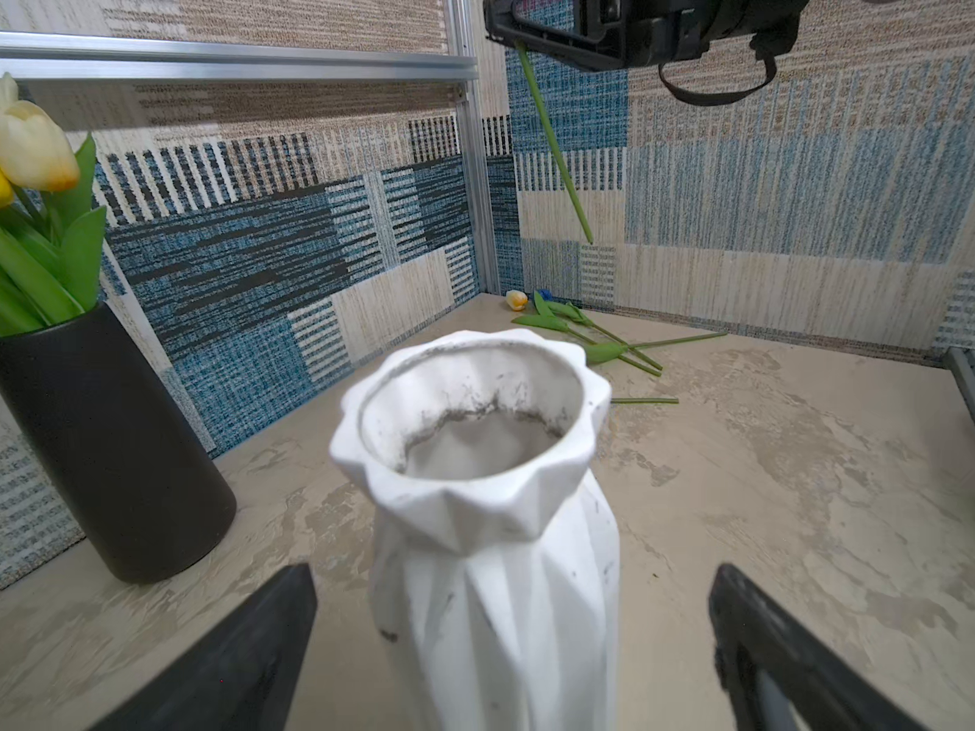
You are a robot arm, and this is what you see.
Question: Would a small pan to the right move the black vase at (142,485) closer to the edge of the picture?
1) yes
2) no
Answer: 1)

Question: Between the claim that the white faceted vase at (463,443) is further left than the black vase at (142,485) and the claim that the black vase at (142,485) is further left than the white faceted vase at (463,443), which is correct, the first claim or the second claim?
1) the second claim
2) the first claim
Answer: 1)

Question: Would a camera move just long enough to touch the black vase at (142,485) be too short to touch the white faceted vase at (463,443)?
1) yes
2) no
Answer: 2)

